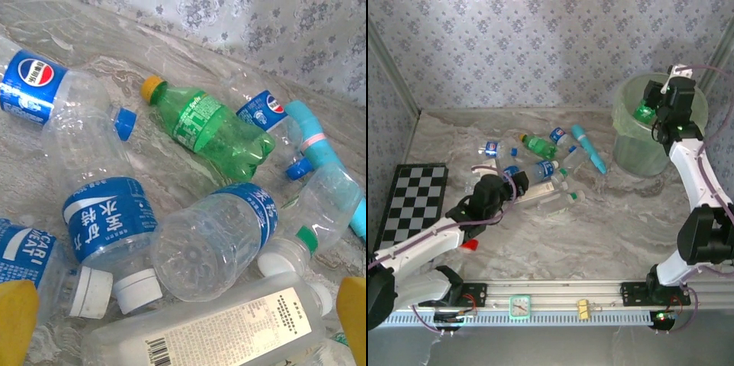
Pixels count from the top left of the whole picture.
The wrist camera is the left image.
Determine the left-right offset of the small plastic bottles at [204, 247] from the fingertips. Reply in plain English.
Lining my fingers up with the small plastic bottles at [204, 247] takes a sideways move of 0.012 m right.
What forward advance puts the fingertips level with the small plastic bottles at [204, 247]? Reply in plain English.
In the gripper's forward direction, the gap from the tips to the small plastic bottles at [204, 247] measures 0.083 m.
